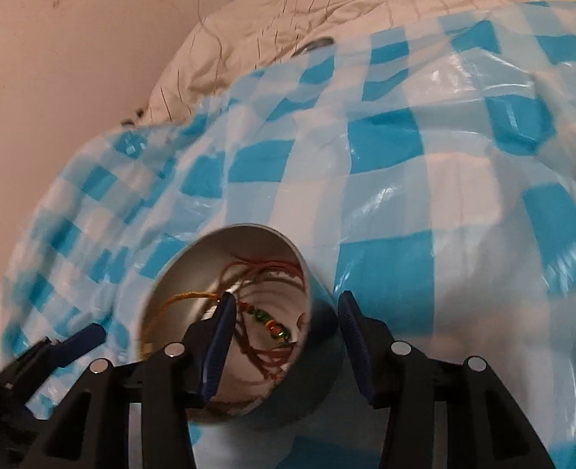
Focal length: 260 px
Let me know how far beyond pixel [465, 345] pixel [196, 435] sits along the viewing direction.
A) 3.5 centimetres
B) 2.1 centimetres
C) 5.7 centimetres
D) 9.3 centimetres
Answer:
A) 3.5 centimetres
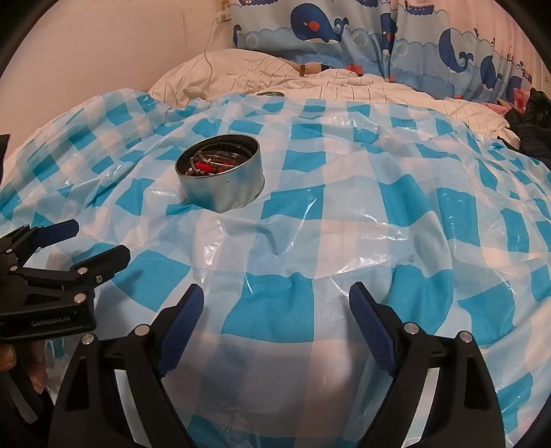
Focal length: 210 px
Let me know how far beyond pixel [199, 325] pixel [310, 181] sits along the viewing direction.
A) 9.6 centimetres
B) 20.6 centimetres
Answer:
A) 9.6 centimetres
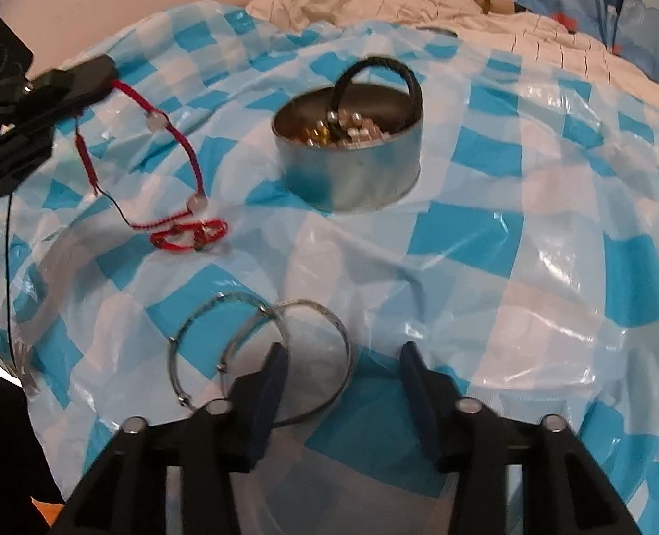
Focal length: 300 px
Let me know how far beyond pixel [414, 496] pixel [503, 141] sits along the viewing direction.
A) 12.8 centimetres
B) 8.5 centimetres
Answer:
A) 12.8 centimetres
